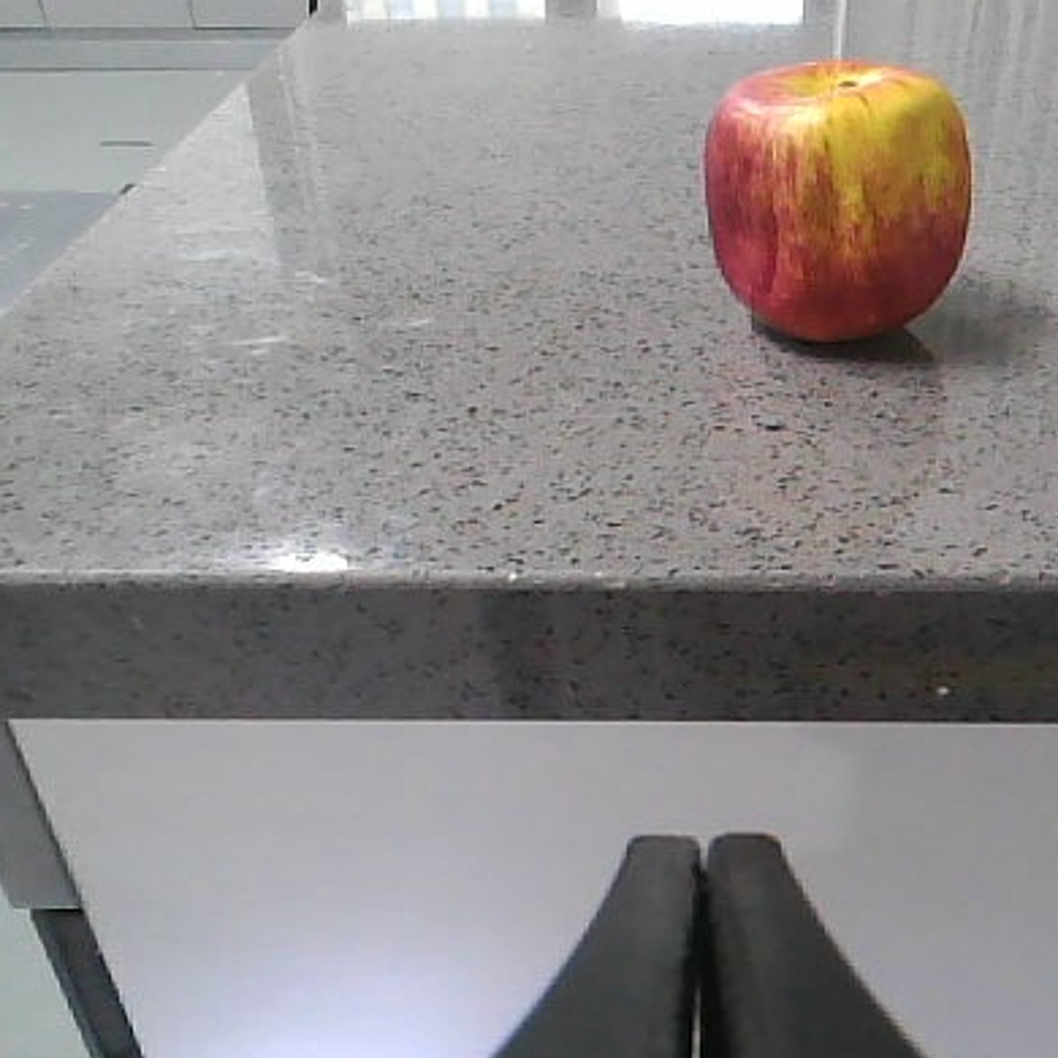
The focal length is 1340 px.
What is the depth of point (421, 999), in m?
0.372
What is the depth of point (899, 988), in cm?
36.5
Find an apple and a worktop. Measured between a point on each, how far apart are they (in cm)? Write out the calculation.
Apple: pixel (836, 196), depth ≈ 33.8 cm
Worktop: pixel (386, 397), depth ≈ 34.8 cm
Offset in the image plane ≈ 12.6 cm
Depth offset = 34.8 - 33.8 = 1.0 cm
Distance = sqrt(offset in the image plane^2 + depth offset^2) = sqrt(12.6^2 + 1.0^2) = 12.6 cm
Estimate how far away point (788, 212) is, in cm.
34.4
